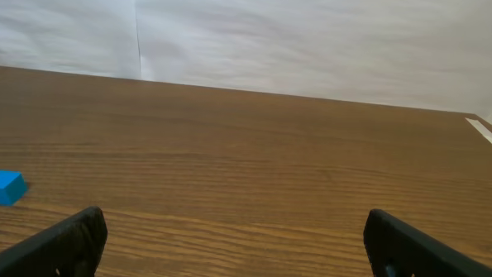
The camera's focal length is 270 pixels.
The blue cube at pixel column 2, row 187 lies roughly 31.7 cm from the fingertips.
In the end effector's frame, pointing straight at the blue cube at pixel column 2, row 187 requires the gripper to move down.
